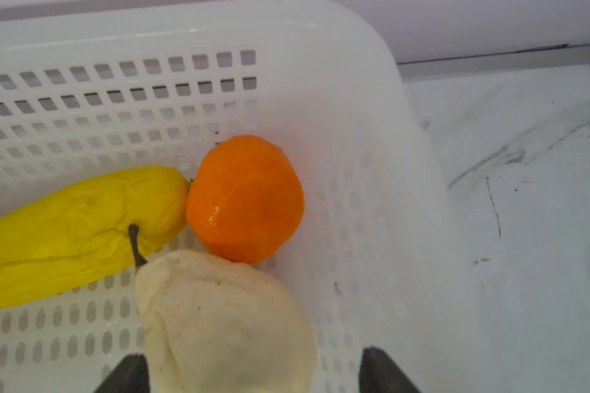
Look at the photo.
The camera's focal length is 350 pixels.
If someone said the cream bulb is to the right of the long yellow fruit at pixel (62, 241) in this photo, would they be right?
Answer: Yes.
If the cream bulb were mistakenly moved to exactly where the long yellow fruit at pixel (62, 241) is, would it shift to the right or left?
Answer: Left.
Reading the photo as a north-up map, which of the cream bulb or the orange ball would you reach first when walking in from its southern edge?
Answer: The cream bulb.
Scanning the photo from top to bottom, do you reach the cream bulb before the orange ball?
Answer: No.
